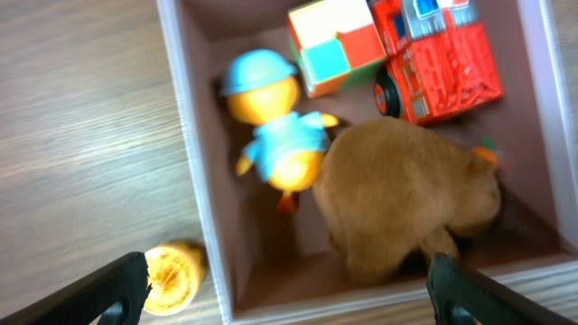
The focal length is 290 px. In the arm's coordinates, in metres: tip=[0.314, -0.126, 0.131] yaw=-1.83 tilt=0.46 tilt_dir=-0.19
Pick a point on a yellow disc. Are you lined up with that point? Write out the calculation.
Yellow disc: at (173, 260)
Spot straight below the gripper: (294, 205)
Error right in the image ~ -0.090 m
Error up in the image ~ -0.039 m
Image right, in the arm's axes = (cos(yaw), sin(yaw)) = (cos(-1.83), sin(-1.83)) = (-0.256, -0.967)
Image up, in the arm's axes = (-sin(yaw), cos(yaw)) = (0.967, -0.256)
Move = error right * image right + error up * image up = -0.090 * (-0.256, -0.967) + (-0.039) * (0.967, -0.256) = (-0.015, 0.097) m
Goal = tip + move = (0.314, -0.126) + (-0.015, 0.097) = (0.299, -0.029) m
Length of the move = sqrt((-0.015)**2 + 0.097**2) = 0.098 m
Lined up (within 0.02 m)? 0.098 >= 0.02, so no
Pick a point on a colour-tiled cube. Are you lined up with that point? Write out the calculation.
Colour-tiled cube: at (338, 50)
Spot straight below the gripper: (294, 205)
Error right in the image ~ 0.028 m
Error up in the image ~ 0.108 m
Image right, in the arm's axes = (cos(yaw), sin(yaw)) = (cos(-1.83), sin(-1.83)) = (-0.256, -0.967)
Image up, in the arm's axes = (-sin(yaw), cos(yaw)) = (0.967, -0.256)
Move = error right * image right + error up * image up = 0.028 * (-0.256, -0.967) + 0.108 * (0.967, -0.256) = (0.097, -0.055) m
Goal = tip + move = (0.314, -0.126) + (0.097, -0.055) = (0.411, -0.181) m
Length of the move = sqrt(0.097**2 + (-0.055)**2) = 0.112 m
Lined up (within 0.02 m)? 0.112 >= 0.02, so no
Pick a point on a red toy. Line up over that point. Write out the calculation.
Red toy: at (438, 80)
Spot straight below the gripper: (294, 205)
Error right in the image ~ 0.084 m
Error up in the image ~ 0.083 m
Image right, in the arm's axes = (cos(yaw), sin(yaw)) = (cos(-1.83), sin(-1.83)) = (-0.256, -0.967)
Image up, in the arm's axes = (-sin(yaw), cos(yaw)) = (0.967, -0.256)
Move = error right * image right + error up * image up = 0.084 * (-0.256, -0.967) + 0.083 * (0.967, -0.256) = (0.059, -0.102) m
Goal = tip + move = (0.314, -0.126) + (0.059, -0.102) = (0.373, -0.228) m
Length of the move = sqrt(0.059**2 + (-0.102)**2) = 0.118 m
Lined up to begin with (within 0.02 m)? 0.118 >= 0.02, so no
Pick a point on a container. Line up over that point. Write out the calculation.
Container: at (256, 247)
Spot straight below the gripper: (294, 205)
Error right in the image ~ -0.032 m
Error up in the image ~ -0.035 m
Image right, in the arm's axes = (cos(yaw), sin(yaw)) = (cos(-1.83), sin(-1.83)) = (-0.256, -0.967)
Image up, in the arm's axes = (-sin(yaw), cos(yaw)) = (0.967, -0.256)
Move = error right * image right + error up * image up = -0.032 * (-0.256, -0.967) + (-0.035) * (0.967, -0.256) = (-0.026, 0.040) m
Goal = tip + move = (0.314, -0.126) + (-0.026, 0.040) = (0.288, -0.086) m
Length of the move = sqrt((-0.026)**2 + 0.040**2) = 0.048 m
Lined up to begin with (within 0.02 m)? 0.048 >= 0.02, so no
